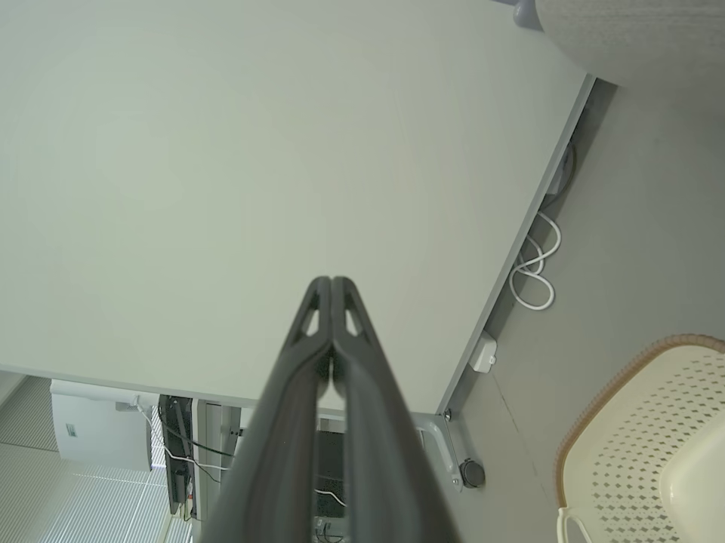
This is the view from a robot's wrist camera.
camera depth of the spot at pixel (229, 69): 592 millimeters
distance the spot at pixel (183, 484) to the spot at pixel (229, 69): 1272 millimeters
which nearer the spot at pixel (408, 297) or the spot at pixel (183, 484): The spot at pixel (408, 297)
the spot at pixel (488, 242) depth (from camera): 801 millimeters
